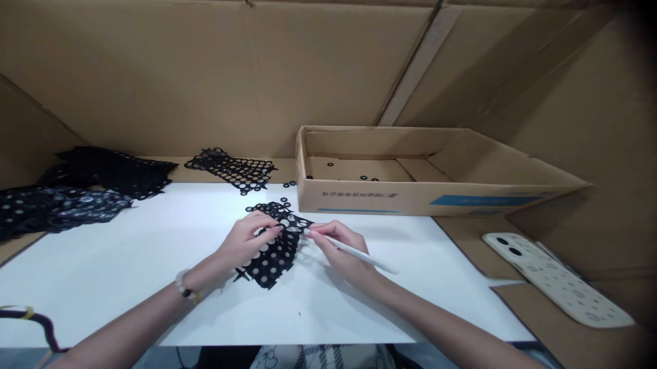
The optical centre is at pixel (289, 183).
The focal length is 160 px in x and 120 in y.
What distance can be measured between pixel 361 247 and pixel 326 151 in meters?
0.415

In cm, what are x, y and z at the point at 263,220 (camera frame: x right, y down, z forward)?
(-4.2, 7.8, 25.5)

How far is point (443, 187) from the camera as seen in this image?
292 mm

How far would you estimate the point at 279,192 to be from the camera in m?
0.458

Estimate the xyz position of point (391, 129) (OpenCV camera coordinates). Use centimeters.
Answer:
(30.2, -21.4, 47.7)

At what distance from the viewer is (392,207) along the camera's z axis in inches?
13.81

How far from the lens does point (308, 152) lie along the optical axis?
1.812 ft

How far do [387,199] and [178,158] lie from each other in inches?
26.51

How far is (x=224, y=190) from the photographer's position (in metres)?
0.458

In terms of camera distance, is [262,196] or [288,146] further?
[288,146]

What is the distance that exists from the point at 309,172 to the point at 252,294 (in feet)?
1.312

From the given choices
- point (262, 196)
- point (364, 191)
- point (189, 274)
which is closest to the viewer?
point (189, 274)

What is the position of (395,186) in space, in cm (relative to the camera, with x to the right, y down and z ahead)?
(19.2, 0.7, 29.2)

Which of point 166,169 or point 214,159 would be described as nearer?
point 166,169

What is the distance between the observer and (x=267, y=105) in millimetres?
514

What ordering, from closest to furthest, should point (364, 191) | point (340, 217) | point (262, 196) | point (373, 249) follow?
point (364, 191)
point (373, 249)
point (340, 217)
point (262, 196)

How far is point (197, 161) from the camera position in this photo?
54.1 cm

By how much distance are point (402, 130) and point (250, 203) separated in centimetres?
53.0

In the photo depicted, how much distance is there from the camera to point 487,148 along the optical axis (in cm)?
39.2

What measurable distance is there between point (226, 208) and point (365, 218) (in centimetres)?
34.7

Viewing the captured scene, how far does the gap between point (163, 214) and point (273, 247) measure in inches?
11.25

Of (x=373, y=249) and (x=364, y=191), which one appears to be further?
(x=373, y=249)

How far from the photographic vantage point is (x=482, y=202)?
0.310 m
